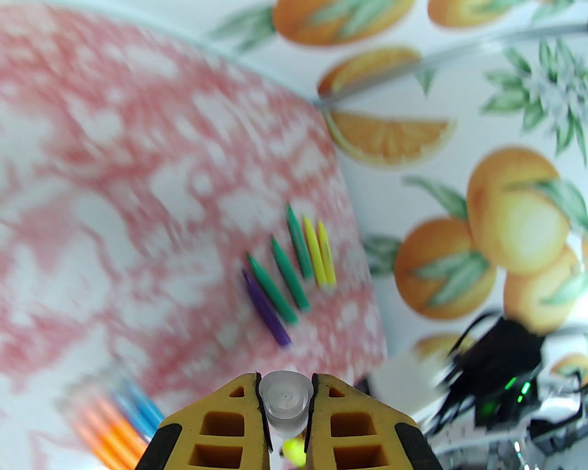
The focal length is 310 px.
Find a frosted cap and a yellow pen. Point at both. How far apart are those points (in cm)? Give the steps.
Frosted cap: pixel (286, 392), depth ~ 7.4 cm
Yellow pen: pixel (311, 235), depth ~ 50.5 cm
Gap in the image plane ~ 5.9 cm
Depth gap = 50.5 - 7.4 = 43.1 cm
Total distance = sqrt(gap in the image plane**2 + depth gap**2) = sqrt(5.9**2 + 43.1**2) = 43.5 cm
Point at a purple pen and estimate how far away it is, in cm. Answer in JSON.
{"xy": [258, 297], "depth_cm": 36.4}
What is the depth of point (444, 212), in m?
0.67
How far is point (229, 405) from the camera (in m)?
0.07
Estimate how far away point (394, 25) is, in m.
0.48
